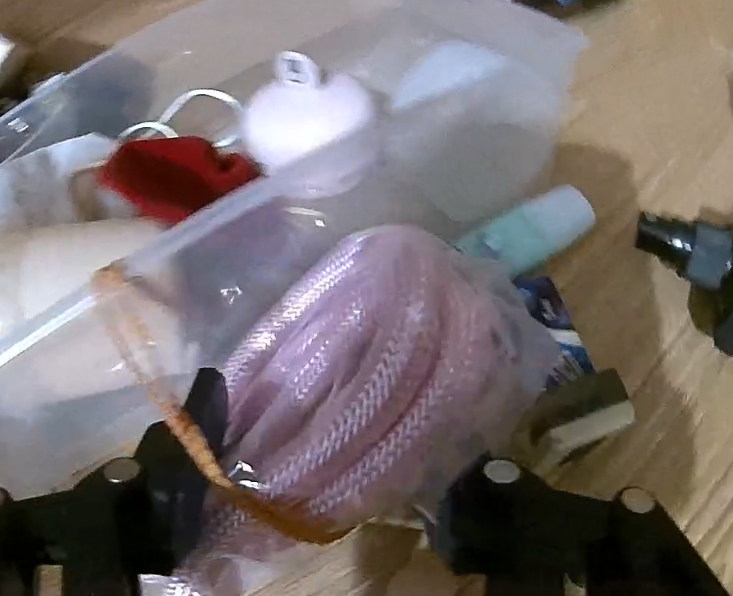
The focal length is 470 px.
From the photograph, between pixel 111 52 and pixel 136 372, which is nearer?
pixel 136 372

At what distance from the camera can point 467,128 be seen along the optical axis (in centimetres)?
13.5

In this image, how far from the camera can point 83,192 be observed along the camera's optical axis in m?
0.164

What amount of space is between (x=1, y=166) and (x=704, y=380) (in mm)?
290

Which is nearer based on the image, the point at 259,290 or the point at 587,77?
the point at 259,290

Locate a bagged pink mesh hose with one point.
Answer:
(359, 350)

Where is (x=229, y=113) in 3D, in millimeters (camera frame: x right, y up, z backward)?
(-75, 102, -237)

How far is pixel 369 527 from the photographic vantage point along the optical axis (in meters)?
0.128

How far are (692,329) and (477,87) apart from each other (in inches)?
4.68

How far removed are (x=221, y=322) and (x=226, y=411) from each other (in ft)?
0.112

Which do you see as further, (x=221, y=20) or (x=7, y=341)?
(x=221, y=20)

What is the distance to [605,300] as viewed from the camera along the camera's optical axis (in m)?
0.159

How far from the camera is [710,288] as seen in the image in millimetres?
138

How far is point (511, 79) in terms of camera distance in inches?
5.09

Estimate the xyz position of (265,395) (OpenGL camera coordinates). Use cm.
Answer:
(-2.3, -2.3, -10.7)

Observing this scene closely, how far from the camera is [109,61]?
0.181m

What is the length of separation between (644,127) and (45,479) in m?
0.317

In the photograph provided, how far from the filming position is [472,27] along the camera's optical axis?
0.566 ft
